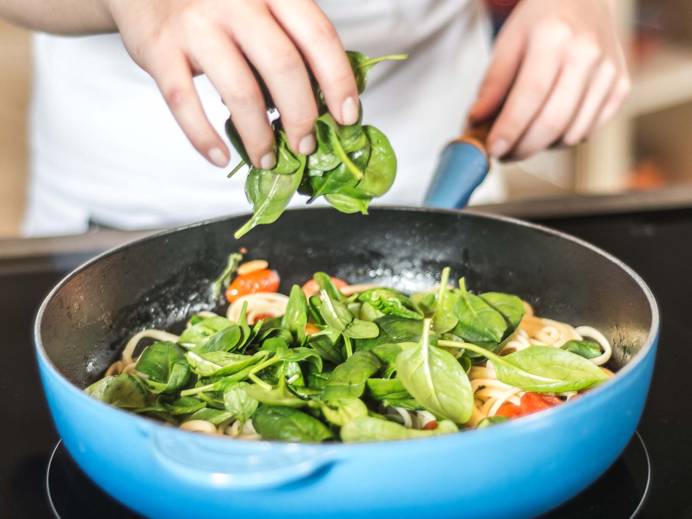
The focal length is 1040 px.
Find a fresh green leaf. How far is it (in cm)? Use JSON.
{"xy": [543, 369], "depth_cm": 45.3}
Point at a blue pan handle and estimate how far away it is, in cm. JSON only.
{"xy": [236, 459], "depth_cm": 35.2}
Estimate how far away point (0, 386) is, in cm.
51.8
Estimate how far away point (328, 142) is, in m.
0.47
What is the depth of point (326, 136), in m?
0.47
